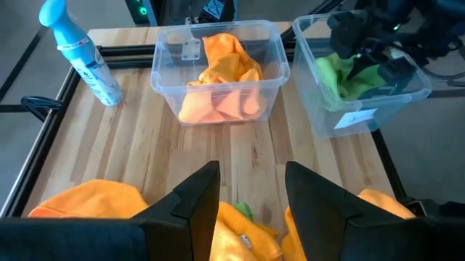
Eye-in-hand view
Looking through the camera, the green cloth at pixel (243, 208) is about 0.42 metres away.
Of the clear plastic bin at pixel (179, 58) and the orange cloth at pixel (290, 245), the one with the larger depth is the clear plastic bin.
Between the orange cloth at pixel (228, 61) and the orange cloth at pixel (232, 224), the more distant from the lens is the orange cloth at pixel (228, 61).
